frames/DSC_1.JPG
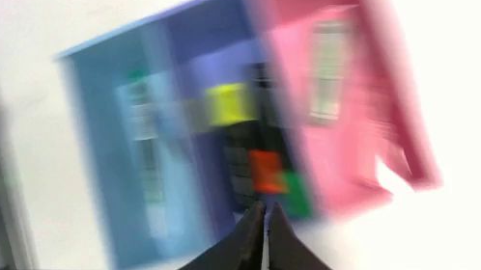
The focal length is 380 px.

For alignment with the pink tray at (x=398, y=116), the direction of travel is right.
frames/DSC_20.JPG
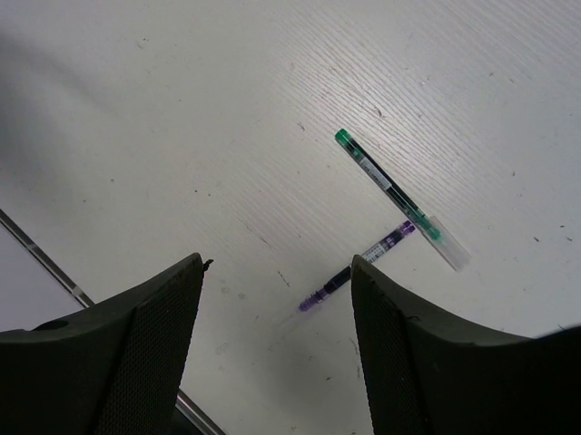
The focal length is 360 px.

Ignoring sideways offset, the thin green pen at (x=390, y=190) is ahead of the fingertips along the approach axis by eleven centimetres.
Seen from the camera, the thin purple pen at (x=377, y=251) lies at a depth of twenty-eight centimetres.
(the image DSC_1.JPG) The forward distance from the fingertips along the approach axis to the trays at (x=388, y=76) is fifteen centimetres.
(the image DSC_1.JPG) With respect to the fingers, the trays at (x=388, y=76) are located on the right.
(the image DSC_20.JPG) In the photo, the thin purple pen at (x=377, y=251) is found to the right of the gripper.
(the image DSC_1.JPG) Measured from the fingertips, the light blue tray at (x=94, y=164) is seventeen centimetres away.
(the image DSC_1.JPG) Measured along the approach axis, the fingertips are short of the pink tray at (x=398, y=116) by thirteen centimetres.
